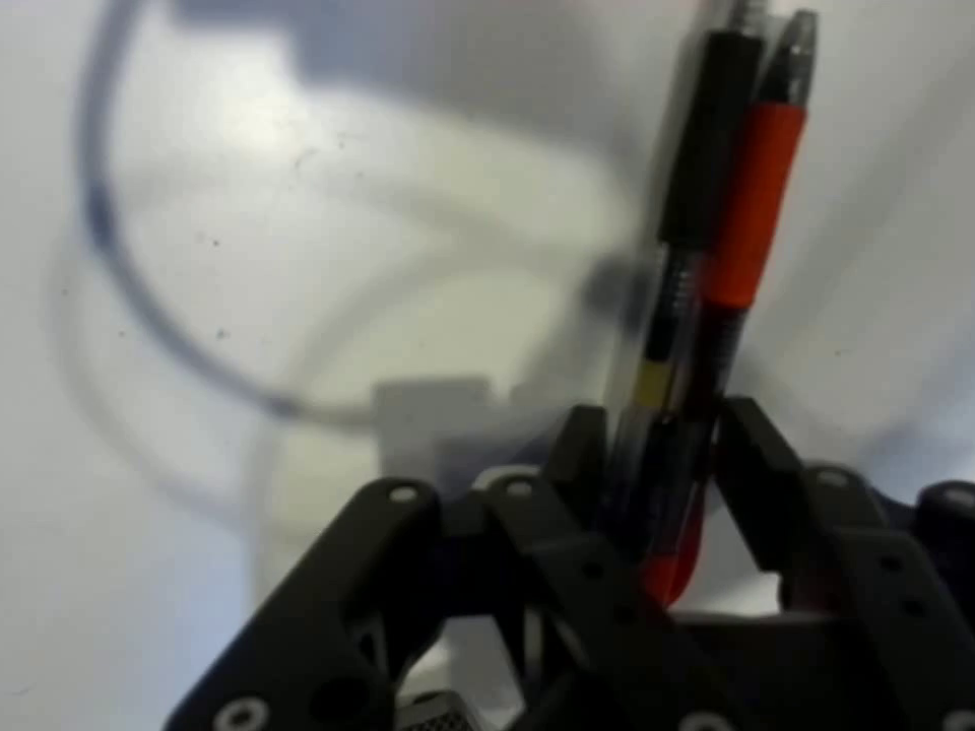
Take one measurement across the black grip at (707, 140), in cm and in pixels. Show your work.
True size ≈ 1.0 cm
Edges: (682, 134), (736, 147)
Size in pixels = sqrt((736 - 682)^2 + (147 - 134)^2) = 56 px
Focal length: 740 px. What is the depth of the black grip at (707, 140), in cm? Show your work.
Depth = focal length * true size / size in pixels = 740 * 1.0 / 56 = 13.2 cm
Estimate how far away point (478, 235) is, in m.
0.151
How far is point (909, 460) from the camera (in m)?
0.185
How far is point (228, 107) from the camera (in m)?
0.137
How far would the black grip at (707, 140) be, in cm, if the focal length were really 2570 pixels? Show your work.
Depth = focal length * true size / size in pixels = 2570 * 1.0 / 56 = 45.9 cm
